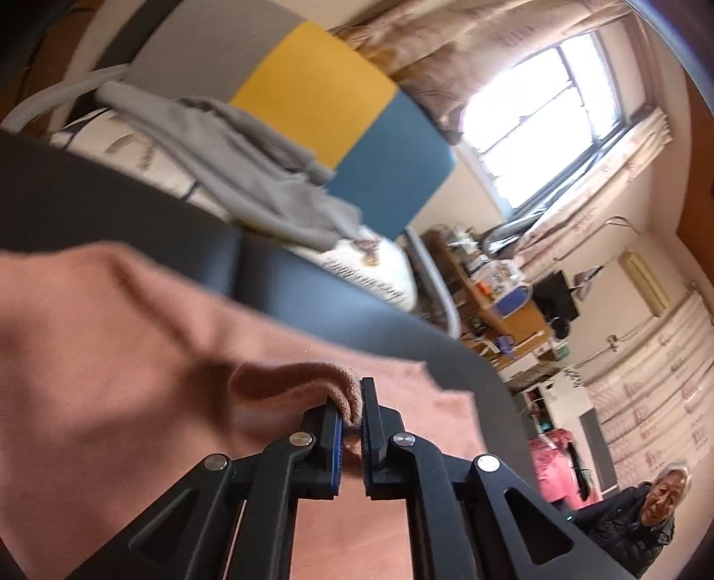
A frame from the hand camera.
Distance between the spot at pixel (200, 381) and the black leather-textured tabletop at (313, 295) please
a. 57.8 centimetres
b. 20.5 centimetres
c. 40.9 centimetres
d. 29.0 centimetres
b. 20.5 centimetres
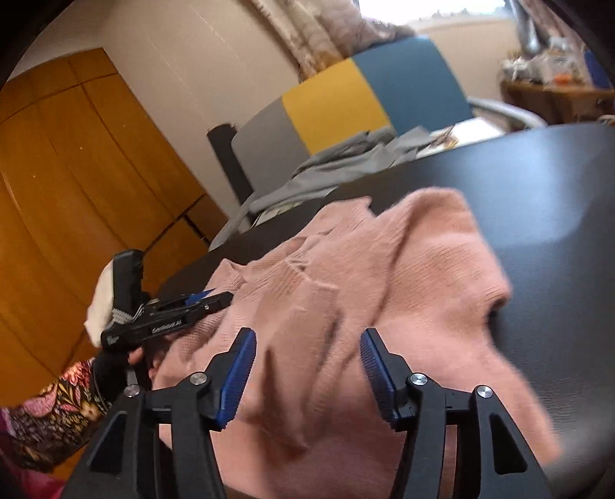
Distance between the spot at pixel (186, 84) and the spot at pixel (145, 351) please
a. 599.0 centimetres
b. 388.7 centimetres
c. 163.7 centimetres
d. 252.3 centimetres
c. 163.7 centimetres
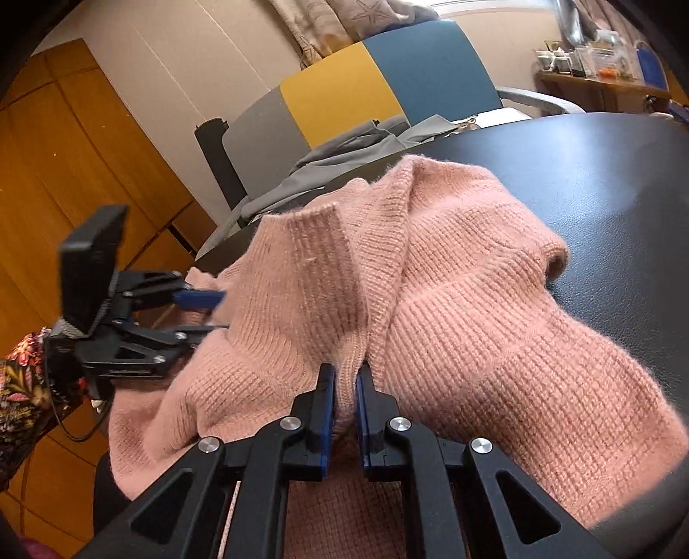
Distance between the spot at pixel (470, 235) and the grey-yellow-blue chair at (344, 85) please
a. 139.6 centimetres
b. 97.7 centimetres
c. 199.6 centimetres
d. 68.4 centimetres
b. 97.7 centimetres
